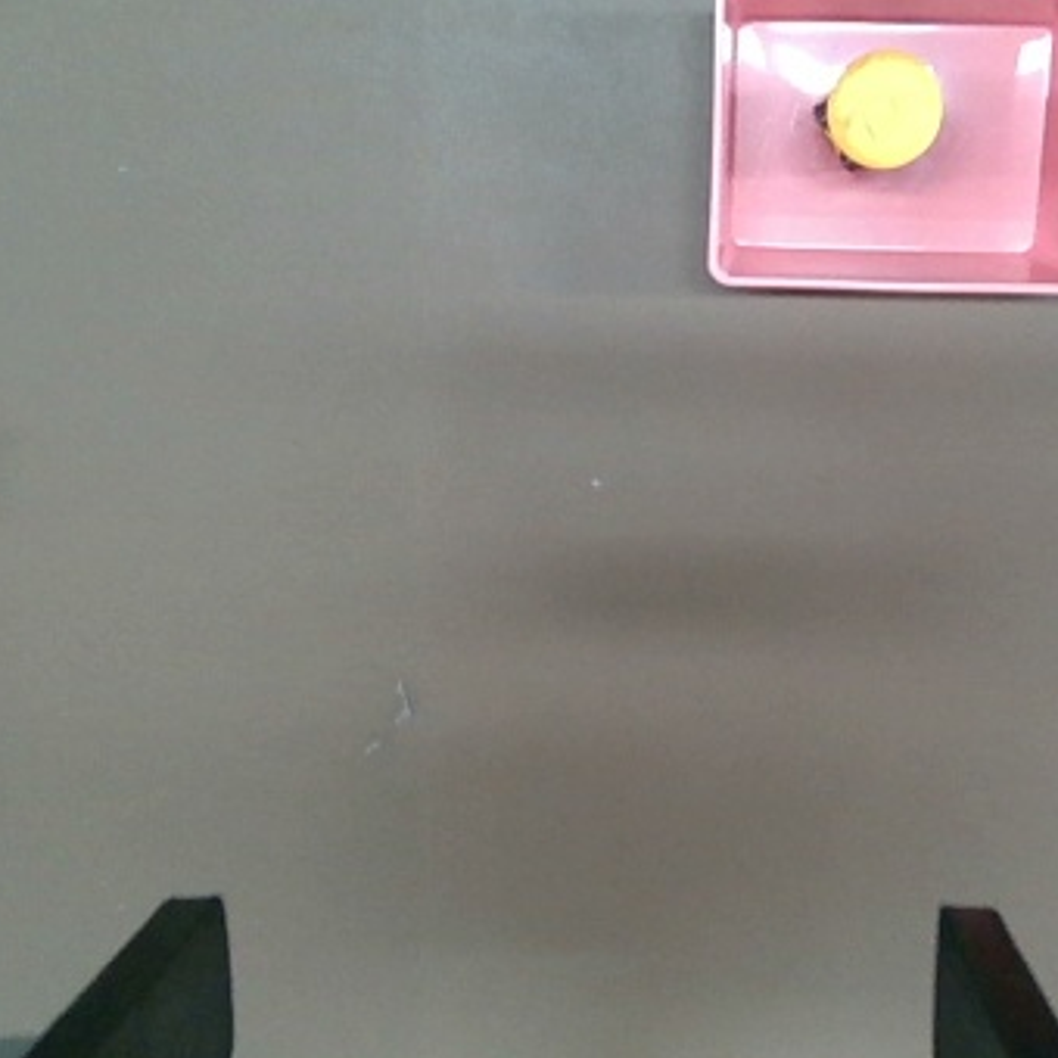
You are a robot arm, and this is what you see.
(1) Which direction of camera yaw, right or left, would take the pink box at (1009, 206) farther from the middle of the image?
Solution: left
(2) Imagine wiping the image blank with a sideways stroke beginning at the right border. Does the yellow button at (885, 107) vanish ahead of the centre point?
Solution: yes
